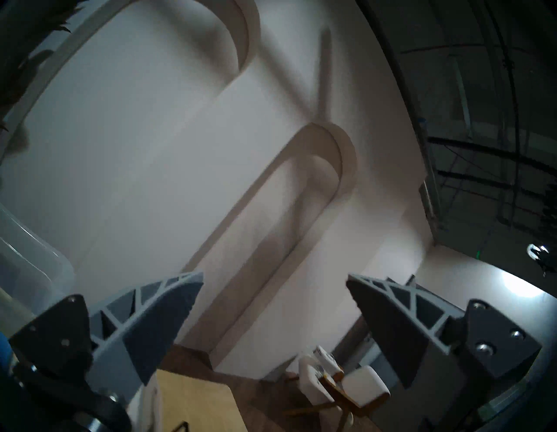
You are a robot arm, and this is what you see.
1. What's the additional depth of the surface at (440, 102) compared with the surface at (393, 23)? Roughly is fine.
2 feet
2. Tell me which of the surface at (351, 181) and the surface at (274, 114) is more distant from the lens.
the surface at (351, 181)
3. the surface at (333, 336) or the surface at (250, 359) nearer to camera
the surface at (250, 359)
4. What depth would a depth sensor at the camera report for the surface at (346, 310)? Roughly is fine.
9 feet
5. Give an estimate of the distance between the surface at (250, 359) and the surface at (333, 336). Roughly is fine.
5 feet
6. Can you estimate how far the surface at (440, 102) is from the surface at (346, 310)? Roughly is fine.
12 feet
